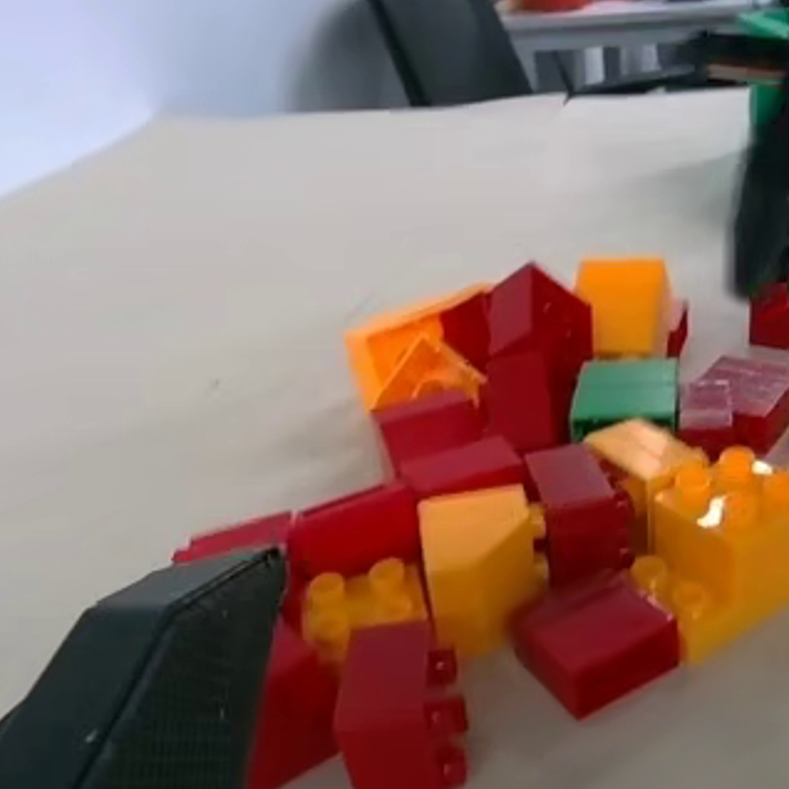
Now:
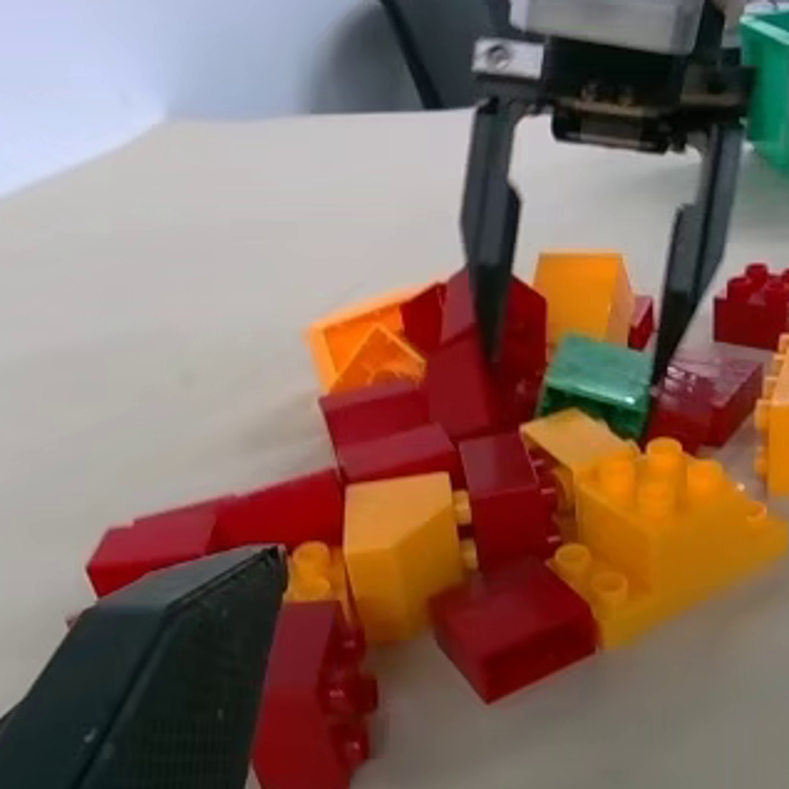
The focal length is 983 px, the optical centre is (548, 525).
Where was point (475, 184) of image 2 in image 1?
moved
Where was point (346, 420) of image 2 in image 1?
[401, 433]
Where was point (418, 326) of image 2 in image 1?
[461, 335]
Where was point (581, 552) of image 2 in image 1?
[658, 564]
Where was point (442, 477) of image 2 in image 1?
[517, 491]
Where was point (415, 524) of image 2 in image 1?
[495, 540]
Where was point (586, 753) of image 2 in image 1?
[681, 768]
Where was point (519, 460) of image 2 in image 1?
[590, 472]
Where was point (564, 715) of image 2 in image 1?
[653, 730]
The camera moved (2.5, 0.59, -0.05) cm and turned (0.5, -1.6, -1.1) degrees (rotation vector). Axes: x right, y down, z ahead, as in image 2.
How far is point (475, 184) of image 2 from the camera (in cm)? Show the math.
Match in image 1: it moved, so can't triangulate
Depth by eye: about 27.5 cm
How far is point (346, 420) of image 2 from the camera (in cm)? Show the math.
Match in image 1: (401, 433)
Lens distortion: small
Without the rotation = (401, 433) rotated by (-0.5, 1.6, 1.1) degrees = (431, 439)
Disparity in x = 431 - 346 = 85 px
Pixels from centre = 431 - 548 = -117 px
Depth = (focal length * move right - pixels from centre * move ahead) / disparity = (983 * 2.5 - (-117) * (-0.05)) / 85 = (2457.5 - 5.85) / 85 = 2451.65 / 85 = 28.8 cm
